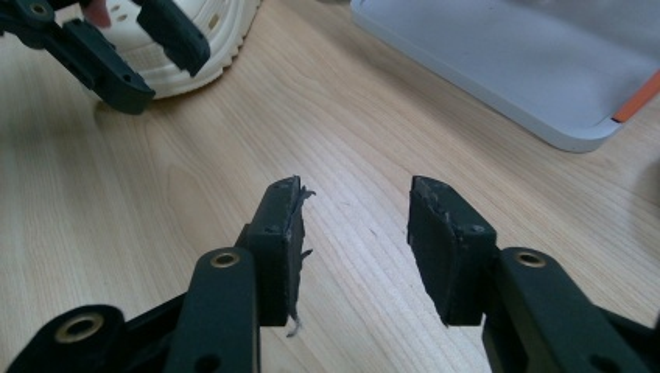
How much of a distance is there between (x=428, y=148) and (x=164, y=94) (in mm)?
211

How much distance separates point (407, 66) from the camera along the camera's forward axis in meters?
0.28

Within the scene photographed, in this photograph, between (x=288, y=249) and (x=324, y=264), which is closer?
(x=288, y=249)

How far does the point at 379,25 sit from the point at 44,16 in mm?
234

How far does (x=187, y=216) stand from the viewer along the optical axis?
21.7cm

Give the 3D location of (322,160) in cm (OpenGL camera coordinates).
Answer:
(-0.4, 1.8, -23.0)

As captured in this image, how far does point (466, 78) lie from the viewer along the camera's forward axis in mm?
246

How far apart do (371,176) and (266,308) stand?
5.90 inches

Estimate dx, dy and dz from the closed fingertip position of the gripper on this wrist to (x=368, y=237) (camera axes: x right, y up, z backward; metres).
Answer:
(0.014, -0.021, -0.083)

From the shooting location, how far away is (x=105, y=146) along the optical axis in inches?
10.30

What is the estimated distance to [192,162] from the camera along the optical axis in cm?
24.2

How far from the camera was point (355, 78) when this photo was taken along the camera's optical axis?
0.27m

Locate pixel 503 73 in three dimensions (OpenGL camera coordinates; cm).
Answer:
(12.8, 8.3, -24.6)

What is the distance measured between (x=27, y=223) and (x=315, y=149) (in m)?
0.20

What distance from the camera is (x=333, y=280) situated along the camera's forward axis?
0.18m

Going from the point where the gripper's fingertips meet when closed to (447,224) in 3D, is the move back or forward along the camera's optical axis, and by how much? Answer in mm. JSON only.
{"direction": "back", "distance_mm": 34}

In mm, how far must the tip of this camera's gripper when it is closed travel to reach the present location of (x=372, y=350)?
88

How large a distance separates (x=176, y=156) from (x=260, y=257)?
20.0cm

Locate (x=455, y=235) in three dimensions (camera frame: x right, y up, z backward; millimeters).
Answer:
(28, -11, -74)

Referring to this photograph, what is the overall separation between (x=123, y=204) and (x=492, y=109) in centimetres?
26.5

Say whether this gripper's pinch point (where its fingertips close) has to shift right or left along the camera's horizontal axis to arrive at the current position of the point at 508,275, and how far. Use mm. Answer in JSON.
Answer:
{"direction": "right", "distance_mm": 26}

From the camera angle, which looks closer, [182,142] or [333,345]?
[333,345]

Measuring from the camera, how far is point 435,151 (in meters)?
0.22

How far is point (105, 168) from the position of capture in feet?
0.81

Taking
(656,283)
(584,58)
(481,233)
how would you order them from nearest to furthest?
(481,233) → (656,283) → (584,58)

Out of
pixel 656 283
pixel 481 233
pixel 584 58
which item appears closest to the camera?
pixel 481 233

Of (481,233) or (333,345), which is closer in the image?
(481,233)
